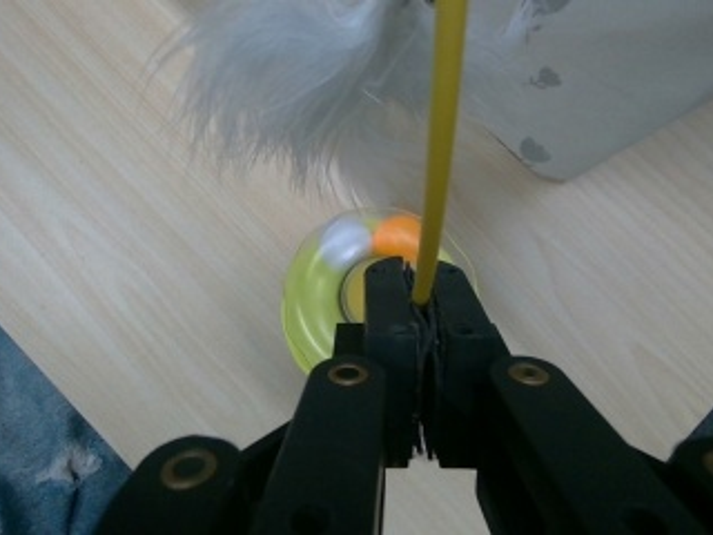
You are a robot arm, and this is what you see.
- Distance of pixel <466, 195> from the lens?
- approx. 28.7 cm
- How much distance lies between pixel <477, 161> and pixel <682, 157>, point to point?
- approx. 12.8 cm
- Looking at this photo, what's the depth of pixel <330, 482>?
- approx. 5.3 cm
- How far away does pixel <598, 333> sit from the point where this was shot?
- approx. 27.9 cm
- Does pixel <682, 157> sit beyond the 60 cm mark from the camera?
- nope
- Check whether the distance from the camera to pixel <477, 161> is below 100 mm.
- nope
